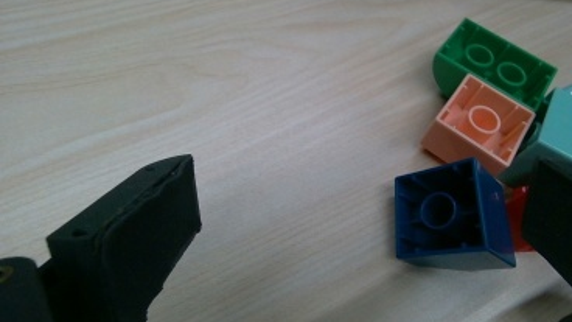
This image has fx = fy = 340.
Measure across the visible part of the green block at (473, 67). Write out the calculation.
Physical size ≈ 4.8 cm
Opposite edges: (438, 48), (539, 103)
Apparent size = √((539 − 438)² + (103 − 48)²) = 115 px
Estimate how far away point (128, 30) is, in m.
0.166
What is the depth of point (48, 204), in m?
0.123
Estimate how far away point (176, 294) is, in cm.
11.3
